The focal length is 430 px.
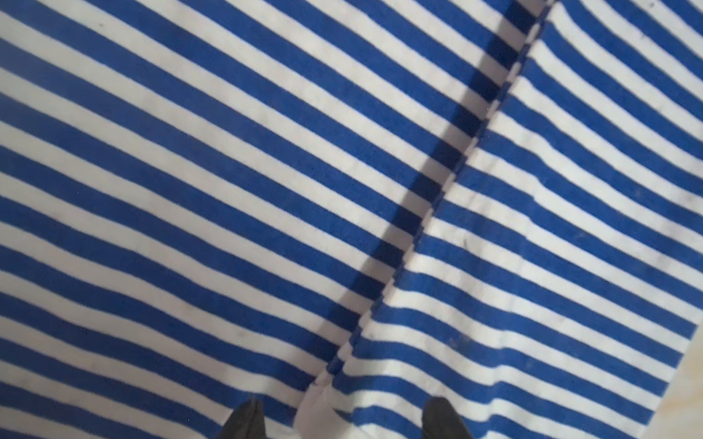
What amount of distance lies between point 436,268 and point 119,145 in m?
0.085

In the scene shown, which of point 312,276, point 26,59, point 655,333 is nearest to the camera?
point 26,59

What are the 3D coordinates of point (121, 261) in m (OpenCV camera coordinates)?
(-0.055, 0.009, 0.100)

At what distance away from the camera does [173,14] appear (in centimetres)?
9.0

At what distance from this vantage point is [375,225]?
0.373ft

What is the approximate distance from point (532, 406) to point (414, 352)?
0.154ft

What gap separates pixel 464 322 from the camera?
0.125 m

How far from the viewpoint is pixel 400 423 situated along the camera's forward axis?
126mm

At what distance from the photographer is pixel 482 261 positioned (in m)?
0.121

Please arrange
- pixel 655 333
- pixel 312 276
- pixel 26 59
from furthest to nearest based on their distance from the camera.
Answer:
pixel 655 333 > pixel 312 276 > pixel 26 59

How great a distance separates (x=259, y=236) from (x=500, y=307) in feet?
0.233

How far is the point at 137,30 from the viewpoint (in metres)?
0.089

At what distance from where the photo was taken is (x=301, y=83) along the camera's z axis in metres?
0.101

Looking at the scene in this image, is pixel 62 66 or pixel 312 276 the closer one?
pixel 62 66

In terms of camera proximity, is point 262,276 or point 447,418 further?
point 262,276

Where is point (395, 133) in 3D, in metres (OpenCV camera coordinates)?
(0.011, -0.021, 0.109)

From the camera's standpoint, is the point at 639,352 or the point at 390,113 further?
the point at 639,352

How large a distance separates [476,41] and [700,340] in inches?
5.03

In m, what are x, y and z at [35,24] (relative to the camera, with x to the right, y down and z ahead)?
(-0.067, -0.038, 0.084)

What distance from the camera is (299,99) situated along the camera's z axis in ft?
0.332

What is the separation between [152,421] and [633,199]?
14.8 centimetres

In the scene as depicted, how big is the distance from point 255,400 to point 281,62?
0.072 metres

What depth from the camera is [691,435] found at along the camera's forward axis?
0.535ft
